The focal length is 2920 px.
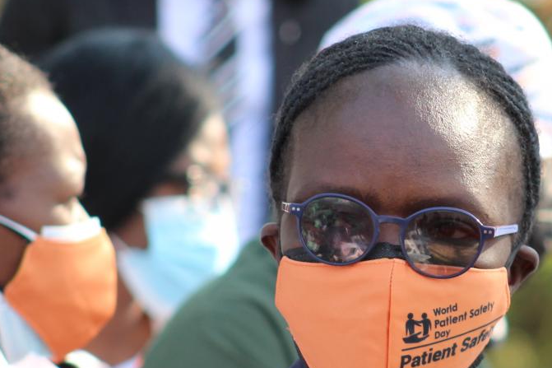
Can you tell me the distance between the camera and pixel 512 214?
3.62 meters

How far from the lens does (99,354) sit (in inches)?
280

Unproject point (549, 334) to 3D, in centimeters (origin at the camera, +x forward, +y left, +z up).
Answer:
(1589, -149, -82)

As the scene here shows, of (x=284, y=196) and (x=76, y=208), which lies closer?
(x=284, y=196)

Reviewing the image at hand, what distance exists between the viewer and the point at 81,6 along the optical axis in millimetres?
8636

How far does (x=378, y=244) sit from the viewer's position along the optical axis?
11.2 ft

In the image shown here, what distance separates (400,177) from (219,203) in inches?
140

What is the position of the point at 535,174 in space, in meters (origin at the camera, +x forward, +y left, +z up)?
(3.78, -0.34, 0.01)

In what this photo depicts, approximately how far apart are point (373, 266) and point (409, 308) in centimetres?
7

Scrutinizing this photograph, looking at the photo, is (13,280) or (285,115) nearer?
(285,115)

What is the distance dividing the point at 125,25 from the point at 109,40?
5.72 ft

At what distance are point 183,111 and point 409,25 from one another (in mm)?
2956

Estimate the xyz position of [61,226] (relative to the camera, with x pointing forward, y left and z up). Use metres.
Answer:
(5.15, 0.38, -0.08)

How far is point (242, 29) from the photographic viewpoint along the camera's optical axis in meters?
8.72

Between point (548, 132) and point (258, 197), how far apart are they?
11.1ft

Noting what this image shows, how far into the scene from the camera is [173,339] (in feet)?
17.2

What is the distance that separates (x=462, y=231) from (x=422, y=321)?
0.12 metres

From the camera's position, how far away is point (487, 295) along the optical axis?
355 centimetres

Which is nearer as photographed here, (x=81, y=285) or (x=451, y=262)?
(x=451, y=262)

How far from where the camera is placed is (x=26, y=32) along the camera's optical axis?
28.7 feet

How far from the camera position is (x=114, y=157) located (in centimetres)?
677
